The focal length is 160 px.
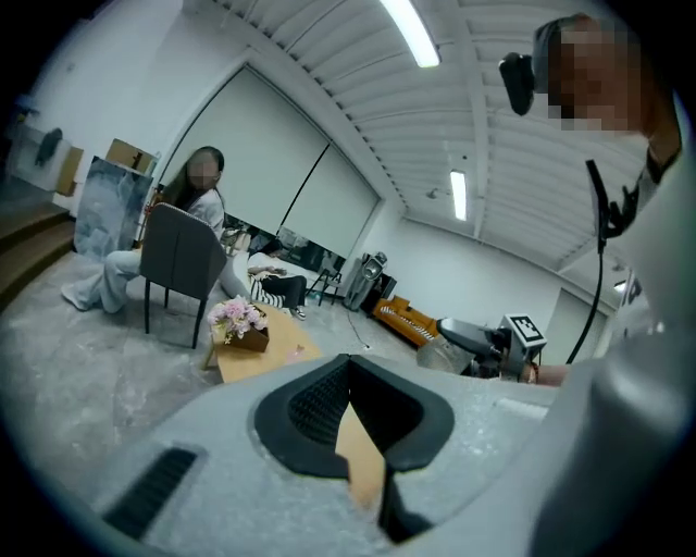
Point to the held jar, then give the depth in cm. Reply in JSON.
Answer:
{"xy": [440, 354], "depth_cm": 20.5}

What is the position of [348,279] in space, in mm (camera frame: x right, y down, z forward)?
(22, 135, 3665)

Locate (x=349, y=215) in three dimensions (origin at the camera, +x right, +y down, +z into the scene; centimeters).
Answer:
(4.3, -117.4, 325.4)

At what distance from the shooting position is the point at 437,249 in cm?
358.6

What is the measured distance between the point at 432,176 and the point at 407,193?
949 mm

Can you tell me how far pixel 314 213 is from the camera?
8.913ft

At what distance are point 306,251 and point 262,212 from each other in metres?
1.059

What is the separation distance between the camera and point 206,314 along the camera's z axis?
1082 mm

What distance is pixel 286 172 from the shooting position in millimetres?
2094

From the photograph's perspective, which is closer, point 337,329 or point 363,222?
point 337,329

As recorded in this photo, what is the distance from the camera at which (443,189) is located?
257.2cm

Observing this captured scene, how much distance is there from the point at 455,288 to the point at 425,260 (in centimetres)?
94.8

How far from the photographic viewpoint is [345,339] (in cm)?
206.0

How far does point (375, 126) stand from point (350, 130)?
0.430 meters

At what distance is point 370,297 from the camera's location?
3.869 metres

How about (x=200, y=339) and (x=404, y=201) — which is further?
(x=404, y=201)

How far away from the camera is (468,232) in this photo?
10.260 ft

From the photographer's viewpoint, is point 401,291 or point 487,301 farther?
point 401,291
